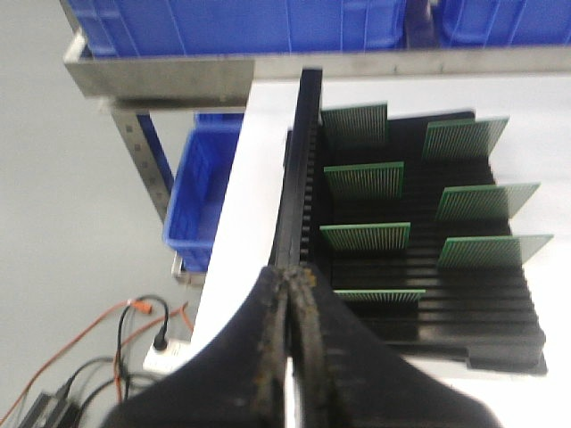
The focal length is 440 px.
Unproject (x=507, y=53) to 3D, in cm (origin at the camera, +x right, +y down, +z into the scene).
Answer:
(26.8, -17.1, 53.4)

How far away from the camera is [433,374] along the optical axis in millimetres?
319

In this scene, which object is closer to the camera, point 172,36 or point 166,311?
point 172,36

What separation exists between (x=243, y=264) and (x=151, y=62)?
1.084 feet

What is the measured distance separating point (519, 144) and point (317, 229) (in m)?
0.28

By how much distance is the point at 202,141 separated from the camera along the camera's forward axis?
1.04 metres

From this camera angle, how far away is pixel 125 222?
1.42 meters

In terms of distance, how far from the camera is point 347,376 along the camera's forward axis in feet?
0.22

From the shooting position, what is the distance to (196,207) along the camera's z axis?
3.373ft

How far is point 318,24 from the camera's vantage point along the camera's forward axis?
0.53m

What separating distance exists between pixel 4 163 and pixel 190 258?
1157 millimetres

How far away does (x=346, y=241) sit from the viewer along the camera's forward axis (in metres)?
0.34

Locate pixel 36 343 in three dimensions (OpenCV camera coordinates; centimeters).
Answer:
(-66.1, 39.6, 116.7)

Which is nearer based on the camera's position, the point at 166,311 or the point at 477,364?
the point at 477,364

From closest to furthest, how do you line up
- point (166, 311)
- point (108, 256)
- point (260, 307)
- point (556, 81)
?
point (260, 307) → point (556, 81) → point (166, 311) → point (108, 256)

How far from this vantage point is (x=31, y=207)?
59.01 inches

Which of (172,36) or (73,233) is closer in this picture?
(172,36)

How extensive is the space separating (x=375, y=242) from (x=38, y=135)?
179.4 cm

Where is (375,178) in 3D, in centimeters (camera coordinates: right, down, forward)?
(7.2, -1.3, 35.5)

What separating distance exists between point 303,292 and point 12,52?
268.0 centimetres

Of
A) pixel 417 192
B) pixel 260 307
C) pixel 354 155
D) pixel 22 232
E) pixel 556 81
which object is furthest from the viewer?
pixel 22 232

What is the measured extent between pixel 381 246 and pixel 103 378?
3.274 feet

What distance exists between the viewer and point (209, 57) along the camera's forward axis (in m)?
0.57
